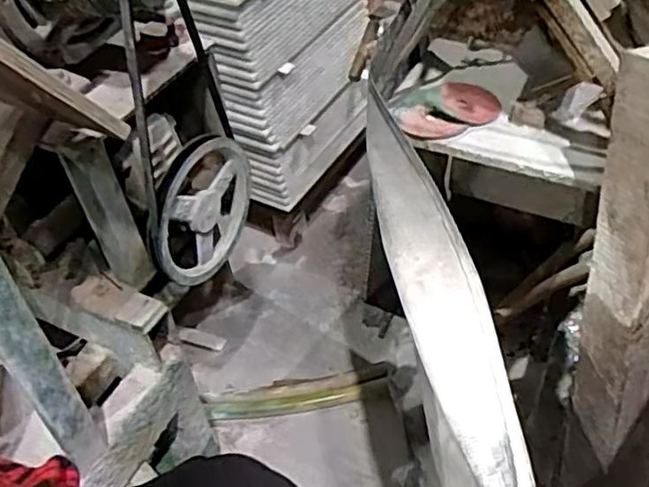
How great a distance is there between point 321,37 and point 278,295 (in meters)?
0.57

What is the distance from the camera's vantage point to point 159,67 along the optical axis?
0.83 m

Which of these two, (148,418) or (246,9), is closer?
(148,418)

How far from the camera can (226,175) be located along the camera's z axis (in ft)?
3.02

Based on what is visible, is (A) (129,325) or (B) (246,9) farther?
(B) (246,9)

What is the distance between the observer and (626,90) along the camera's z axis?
0.61 m

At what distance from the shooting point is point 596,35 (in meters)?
0.65

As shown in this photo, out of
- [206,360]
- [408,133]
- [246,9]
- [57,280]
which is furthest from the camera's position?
[206,360]

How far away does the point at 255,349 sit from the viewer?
1409mm

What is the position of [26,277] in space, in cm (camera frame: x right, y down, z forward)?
(-34.1, 3.9, 76.4)

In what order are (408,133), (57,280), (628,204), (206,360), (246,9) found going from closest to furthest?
(628,204), (408,133), (57,280), (246,9), (206,360)

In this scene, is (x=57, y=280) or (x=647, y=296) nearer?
(x=647, y=296)

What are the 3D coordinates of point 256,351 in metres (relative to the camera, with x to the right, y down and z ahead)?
(-0.145, 0.229, 1.406)

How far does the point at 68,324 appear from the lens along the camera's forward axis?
0.94 meters

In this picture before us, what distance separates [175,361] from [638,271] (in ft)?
2.02

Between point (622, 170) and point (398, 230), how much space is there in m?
0.25

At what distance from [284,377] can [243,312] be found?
0.20 m

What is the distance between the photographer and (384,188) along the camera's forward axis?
0.80 meters

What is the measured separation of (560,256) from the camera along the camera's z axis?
1283 millimetres

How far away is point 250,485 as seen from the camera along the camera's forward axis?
16.65 inches

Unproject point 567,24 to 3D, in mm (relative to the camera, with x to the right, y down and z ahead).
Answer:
(244, -219, 657)

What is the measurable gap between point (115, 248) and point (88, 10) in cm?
28.7

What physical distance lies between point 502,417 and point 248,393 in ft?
2.71
